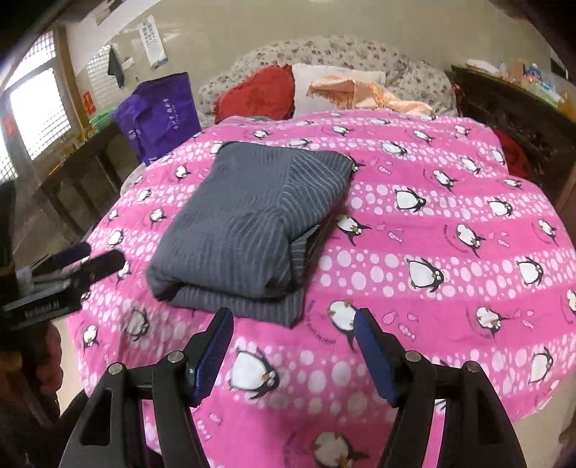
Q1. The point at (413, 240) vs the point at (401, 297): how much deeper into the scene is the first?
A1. Approximately 4.5 centimetres

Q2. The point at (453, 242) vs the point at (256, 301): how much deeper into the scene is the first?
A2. Approximately 3.9 centimetres

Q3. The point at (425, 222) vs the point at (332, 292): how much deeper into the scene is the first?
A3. Approximately 4.0 centimetres

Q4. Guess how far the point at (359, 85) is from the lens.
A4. Approximately 57.3 centimetres

